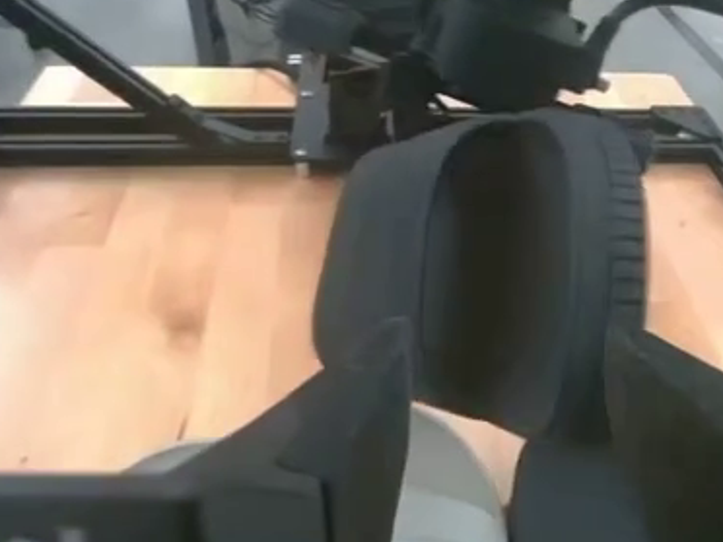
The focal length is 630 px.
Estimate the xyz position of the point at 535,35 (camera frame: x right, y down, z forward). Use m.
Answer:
(0.076, -0.103, 0.264)

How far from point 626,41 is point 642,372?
9.072ft

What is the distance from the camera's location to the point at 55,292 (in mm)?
484

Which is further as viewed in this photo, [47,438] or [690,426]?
[47,438]

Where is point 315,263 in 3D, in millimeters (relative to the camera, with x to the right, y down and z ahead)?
(-34, -7, 500)

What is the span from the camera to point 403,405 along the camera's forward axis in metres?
0.10

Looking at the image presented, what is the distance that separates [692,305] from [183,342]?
1.232 feet

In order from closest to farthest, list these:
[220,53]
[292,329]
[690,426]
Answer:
[690,426], [292,329], [220,53]

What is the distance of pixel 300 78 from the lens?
2.079 feet

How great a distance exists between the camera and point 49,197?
0.56 metres

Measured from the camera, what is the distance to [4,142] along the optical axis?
58.1 centimetres

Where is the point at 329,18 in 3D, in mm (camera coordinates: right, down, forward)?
(-14, -118, 293)

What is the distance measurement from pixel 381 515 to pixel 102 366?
1.278 ft

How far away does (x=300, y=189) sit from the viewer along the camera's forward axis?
0.56 meters

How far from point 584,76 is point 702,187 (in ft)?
1.18

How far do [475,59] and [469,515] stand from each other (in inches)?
7.68

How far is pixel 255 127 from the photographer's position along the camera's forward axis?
1.972 feet

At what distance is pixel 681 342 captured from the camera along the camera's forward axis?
1.416ft

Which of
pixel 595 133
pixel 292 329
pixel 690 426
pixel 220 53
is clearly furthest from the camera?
pixel 220 53

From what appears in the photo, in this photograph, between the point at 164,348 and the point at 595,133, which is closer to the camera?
the point at 595,133

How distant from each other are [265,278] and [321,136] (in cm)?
15.6

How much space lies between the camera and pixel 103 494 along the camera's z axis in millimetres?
36

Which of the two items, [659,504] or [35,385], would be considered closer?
[659,504]
